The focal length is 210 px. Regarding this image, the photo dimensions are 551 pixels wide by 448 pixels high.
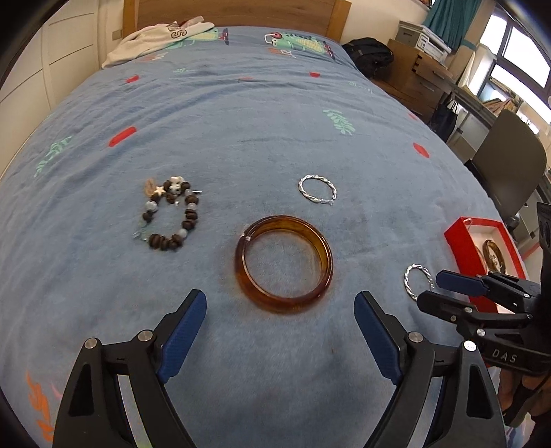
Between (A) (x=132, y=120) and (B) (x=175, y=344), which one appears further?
(A) (x=132, y=120)

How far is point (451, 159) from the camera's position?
40.9 centimetres

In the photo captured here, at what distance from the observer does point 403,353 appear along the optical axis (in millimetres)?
62

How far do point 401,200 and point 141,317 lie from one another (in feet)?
0.974

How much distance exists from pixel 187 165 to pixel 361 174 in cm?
20.4

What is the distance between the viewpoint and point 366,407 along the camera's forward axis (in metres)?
0.112

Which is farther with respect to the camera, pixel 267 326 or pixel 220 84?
pixel 220 84

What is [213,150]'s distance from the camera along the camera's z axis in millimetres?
218

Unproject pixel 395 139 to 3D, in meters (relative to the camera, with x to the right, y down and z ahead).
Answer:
(0.236, -0.196, 0.353)

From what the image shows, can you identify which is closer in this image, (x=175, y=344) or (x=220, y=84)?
(x=175, y=344)

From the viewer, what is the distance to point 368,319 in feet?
0.309

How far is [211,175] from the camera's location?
0.197m

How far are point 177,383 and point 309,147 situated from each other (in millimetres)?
279

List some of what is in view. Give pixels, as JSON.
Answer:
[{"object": "amber bangle", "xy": [284, 264]}]

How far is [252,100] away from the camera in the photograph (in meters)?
0.312

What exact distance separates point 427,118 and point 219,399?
212.6 cm

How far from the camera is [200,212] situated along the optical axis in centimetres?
17.4

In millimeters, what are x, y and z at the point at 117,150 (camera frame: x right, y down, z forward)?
(-209, -109, 197)
